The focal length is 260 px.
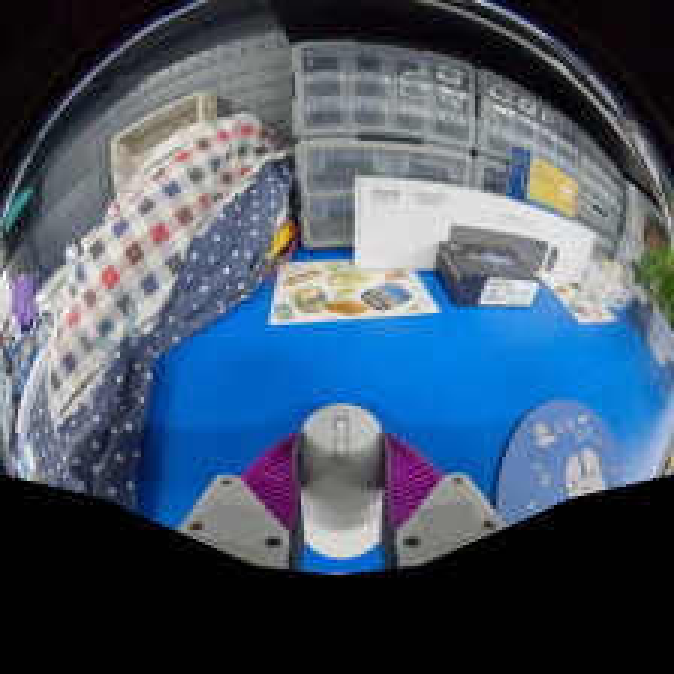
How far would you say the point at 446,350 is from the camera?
26.9cm

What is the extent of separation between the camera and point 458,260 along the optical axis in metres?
0.31

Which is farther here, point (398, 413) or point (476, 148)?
point (476, 148)

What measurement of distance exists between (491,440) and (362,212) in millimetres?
308

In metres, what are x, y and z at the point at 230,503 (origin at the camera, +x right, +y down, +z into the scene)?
(-0.041, 0.063, 0.078)

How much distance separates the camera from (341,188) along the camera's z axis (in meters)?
0.36

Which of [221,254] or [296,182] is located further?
[296,182]

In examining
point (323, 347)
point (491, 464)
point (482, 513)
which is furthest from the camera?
point (323, 347)

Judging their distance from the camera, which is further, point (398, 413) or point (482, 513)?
point (398, 413)

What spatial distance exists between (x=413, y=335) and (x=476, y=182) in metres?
0.30

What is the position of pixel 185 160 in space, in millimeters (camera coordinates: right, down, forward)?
(-185, -213, 222)

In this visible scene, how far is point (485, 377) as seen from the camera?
23.9 centimetres

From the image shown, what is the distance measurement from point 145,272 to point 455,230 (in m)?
0.41

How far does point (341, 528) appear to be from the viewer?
12.9cm

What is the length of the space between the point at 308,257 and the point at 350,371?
243 mm

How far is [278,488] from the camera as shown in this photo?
9.4cm

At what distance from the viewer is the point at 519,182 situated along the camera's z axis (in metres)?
0.29

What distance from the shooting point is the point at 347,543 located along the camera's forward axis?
0.13m

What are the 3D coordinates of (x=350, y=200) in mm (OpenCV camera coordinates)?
(20, -211, 371)

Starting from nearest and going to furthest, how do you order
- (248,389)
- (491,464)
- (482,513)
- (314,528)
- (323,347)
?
(482,513) → (314,528) → (491,464) → (248,389) → (323,347)

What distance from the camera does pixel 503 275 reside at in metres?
0.29

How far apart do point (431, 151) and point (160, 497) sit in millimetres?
538

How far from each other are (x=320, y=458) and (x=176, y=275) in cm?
24.8
